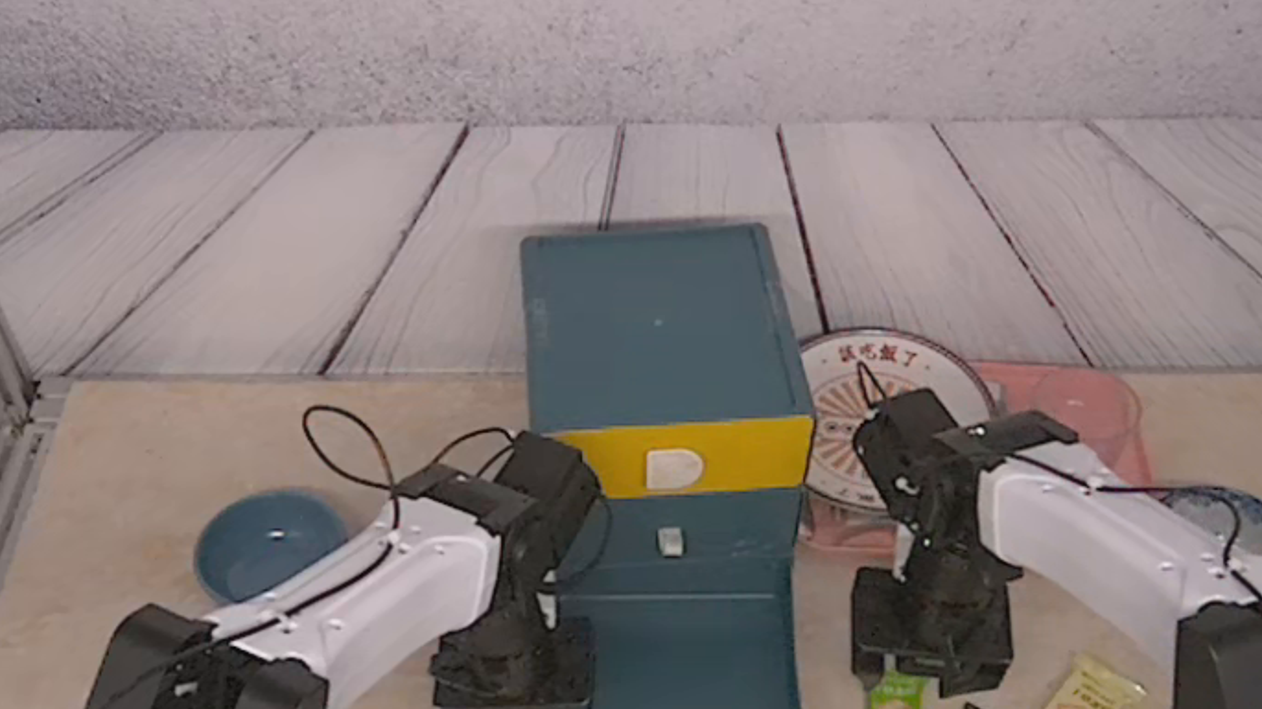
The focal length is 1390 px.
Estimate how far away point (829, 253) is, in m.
1.176
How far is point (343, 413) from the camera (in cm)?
69.0
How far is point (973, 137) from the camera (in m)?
1.090
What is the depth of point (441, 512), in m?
0.724
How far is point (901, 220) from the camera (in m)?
1.152
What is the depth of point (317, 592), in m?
0.617
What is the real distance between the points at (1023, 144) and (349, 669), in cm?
74.4
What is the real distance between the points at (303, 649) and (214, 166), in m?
0.643
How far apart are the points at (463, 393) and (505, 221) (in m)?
0.167
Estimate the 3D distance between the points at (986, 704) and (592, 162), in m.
0.515
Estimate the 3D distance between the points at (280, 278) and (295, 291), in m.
0.018
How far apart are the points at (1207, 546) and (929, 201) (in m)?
0.554
